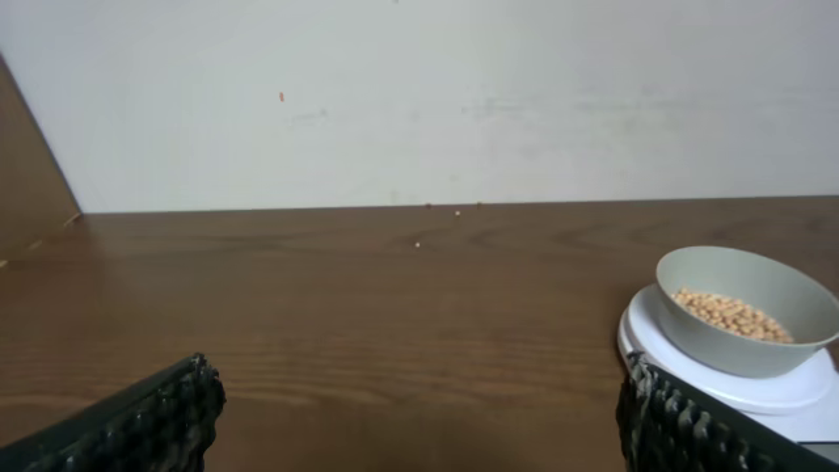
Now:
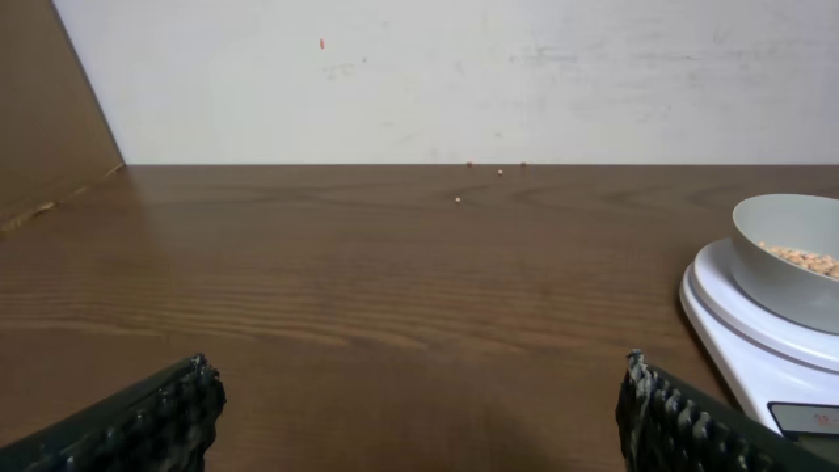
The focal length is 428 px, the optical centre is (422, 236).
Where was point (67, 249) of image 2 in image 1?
[24, 313]
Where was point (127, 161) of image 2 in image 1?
[85, 210]
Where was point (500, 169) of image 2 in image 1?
[457, 210]
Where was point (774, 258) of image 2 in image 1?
[687, 313]
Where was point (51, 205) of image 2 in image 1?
[4, 263]
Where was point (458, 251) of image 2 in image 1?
[418, 299]
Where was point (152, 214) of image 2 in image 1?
[114, 269]
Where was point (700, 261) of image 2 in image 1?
[633, 307]
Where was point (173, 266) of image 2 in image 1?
[139, 328]
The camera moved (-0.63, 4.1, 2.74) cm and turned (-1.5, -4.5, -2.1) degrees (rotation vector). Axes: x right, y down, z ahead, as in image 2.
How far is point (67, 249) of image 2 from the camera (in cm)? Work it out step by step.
Match in image 1: (24, 313)
Lens distortion: small
Corrected for the turn = (24, 313) rotated by (1.5, 4.5, 2.1) degrees = (82, 284)
Parallax in y = 284 - 249 = 35 px
Pixels from centre = 284 - 236 = 48 px
Depth = (focal length * move down - pixels from centre * move ahead) / parallax = (428 * 4.1 - 48 * 2.74) / 35 = (1754.8 - 131.52) / 35 = 1623.28 / 35 = 46.4 cm
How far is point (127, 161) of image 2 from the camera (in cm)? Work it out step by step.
Match in image 1: (85, 210)
Lens distortion: small
Corrected for the turn = (85, 210) rotated by (1.5, 4.5, 2.1) degrees = (137, 189)
Parallax in y = 189 - 161 = 28 px
Pixels from centre = 189 - 236 = -47 px
Depth = (focal length * move down - pixels from centre * move ahead) / parallax = (428 * 4.1 - (-47) * 2.74) / 28 = (1754.8 - (-128.78)) / 28 = 1883.58 / 28 = 67.3 cm
